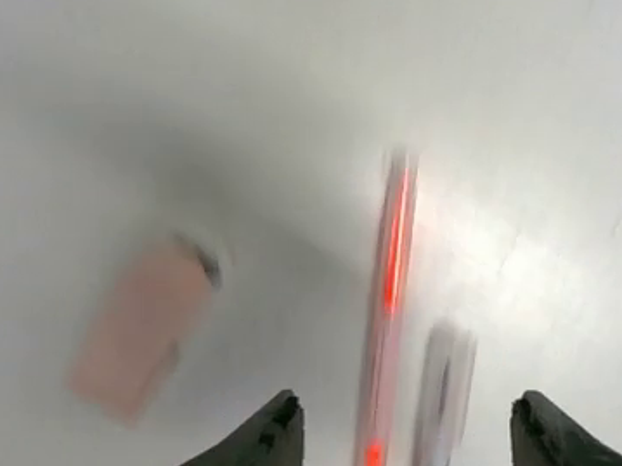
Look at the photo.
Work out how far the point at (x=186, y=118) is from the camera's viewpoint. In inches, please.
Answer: 9.2 in
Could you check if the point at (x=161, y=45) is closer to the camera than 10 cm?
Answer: no
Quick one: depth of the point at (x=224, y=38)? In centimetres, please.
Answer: 23.1 cm
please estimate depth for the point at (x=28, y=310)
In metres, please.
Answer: 0.238 m
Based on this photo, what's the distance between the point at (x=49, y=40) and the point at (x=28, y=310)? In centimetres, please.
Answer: 8.7 cm
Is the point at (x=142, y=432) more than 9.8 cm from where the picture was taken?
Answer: yes
